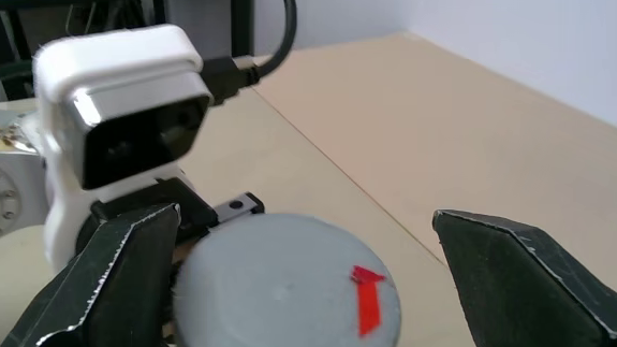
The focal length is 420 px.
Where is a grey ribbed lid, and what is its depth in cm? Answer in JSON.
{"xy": [285, 309], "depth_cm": 8.3}
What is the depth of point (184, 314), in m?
0.09
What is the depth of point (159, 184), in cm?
16.5
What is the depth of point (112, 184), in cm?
14.4
